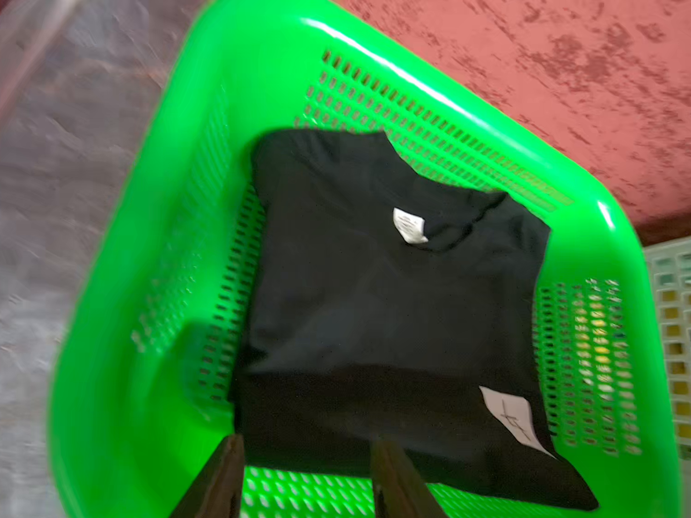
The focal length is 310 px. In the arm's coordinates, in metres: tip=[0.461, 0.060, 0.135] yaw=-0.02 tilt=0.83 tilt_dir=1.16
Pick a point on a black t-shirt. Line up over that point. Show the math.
Black t-shirt: at (388, 347)
Going straight down, the gripper lands at: (243, 409)
Gap right in the image ~ 0.111 m
Gap up in the image ~ 0.036 m
Image right, in the arm's axes = (cos(yaw), sin(yaw)) = (cos(-0.02), sin(-0.02)) = (1.000, -0.020)
Image up, in the arm's axes = (-sin(yaw), cos(yaw)) = (0.020, 1.000)
Move = gap right * image right + gap up * image up = 0.111 * (1.000, -0.020) + 0.036 * (0.020, 1.000) = (0.112, 0.034) m
Goal = tip + move = (0.461, 0.060) + (0.112, 0.034) = (0.573, 0.094) m
Length of the move = sqrt(0.112**2 + 0.034**2) = 0.117 m
Already lined up (within 0.02 m)? 0.117 >= 0.02, so no
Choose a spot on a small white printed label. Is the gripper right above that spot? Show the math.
Small white printed label: at (409, 224)
Going straight down, the gripper lands at: (243, 409)
Gap right in the image ~ 0.136 m
Gap up in the image ~ 0.133 m
Image right, in the arm's axes = (cos(yaw), sin(yaw)) = (cos(-0.02), sin(-0.02)) = (1.000, -0.020)
Image up, in the arm's axes = (-sin(yaw), cos(yaw)) = (0.020, 1.000)
Move = gap right * image right + gap up * image up = 0.136 * (1.000, -0.020) + 0.133 * (0.020, 1.000) = (0.139, 0.130) m
Goal = tip + move = (0.461, 0.060) + (0.139, 0.130) = (0.600, 0.190) m
Length of the move = sqrt(0.139**2 + 0.130**2) = 0.190 m
Lined up (within 0.02 m)? 0.190 >= 0.02, so no
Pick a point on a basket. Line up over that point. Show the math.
Basket: at (278, 64)
Going straight down, the gripper lands at: (243, 409)
Gap right in the image ~ 0.002 m
Gap up in the image ~ 0.193 m
Image right, in the arm's axes = (cos(yaw), sin(yaw)) = (cos(-0.02), sin(-0.02)) = (1.000, -0.020)
Image up, in the arm's axes = (-sin(yaw), cos(yaw)) = (0.020, 1.000)
Move = gap right * image right + gap up * image up = 0.002 * (1.000, -0.020) + 0.193 * (0.020, 1.000) = (0.006, 0.193) m
Goal = tip + move = (0.461, 0.060) + (0.006, 0.193) = (0.467, 0.253) m
Length of the move = sqrt(0.006**2 + 0.193**2) = 0.193 m
Already lined up (within 0.02 m)? 0.193 >= 0.02, so no
